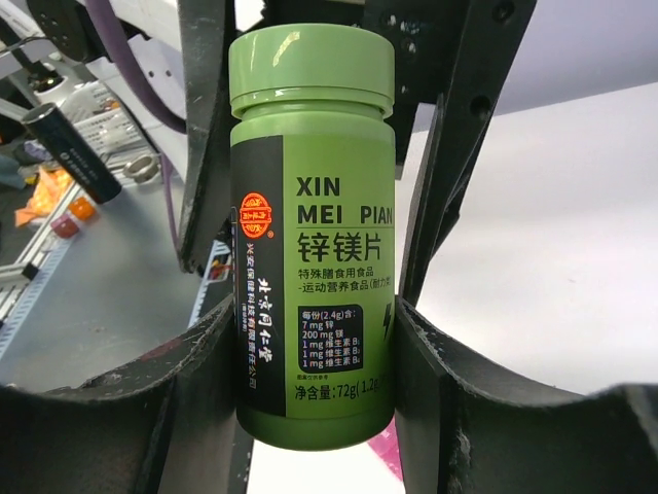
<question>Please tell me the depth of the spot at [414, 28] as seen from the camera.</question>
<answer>approx. 0.155 metres</answer>
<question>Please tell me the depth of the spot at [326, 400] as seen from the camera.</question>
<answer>approx. 0.105 metres</answer>
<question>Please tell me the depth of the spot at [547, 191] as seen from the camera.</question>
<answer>approx. 0.575 metres</answer>
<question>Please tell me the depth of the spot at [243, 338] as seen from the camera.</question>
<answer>approx. 0.112 metres</answer>
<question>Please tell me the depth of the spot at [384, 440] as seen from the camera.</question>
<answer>approx. 0.397 metres</answer>
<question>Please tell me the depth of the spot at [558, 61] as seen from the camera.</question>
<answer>approx. 0.698 metres</answer>
